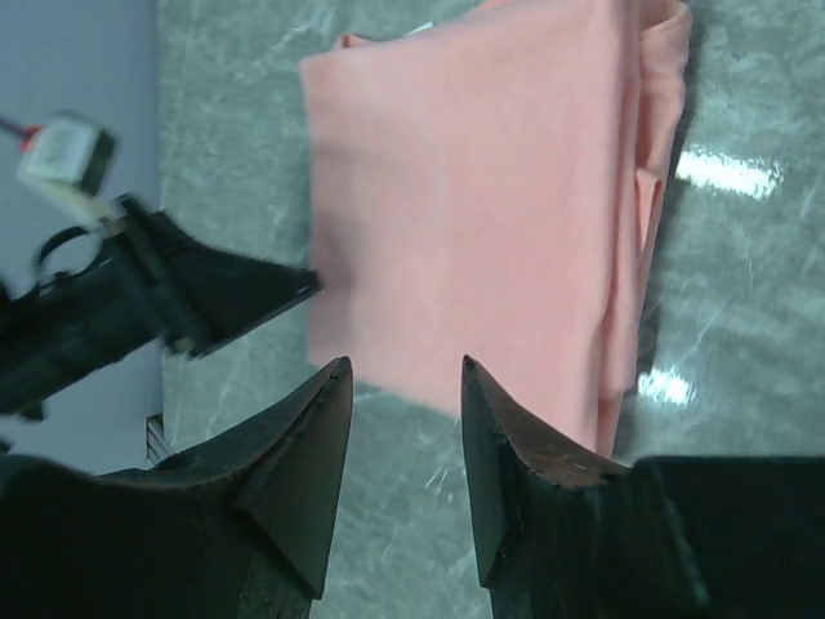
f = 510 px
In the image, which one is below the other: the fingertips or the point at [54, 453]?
The point at [54, 453]
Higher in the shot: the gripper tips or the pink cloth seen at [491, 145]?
The pink cloth seen at [491, 145]
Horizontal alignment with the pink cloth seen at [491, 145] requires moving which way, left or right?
Right
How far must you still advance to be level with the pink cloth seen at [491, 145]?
15.1 cm
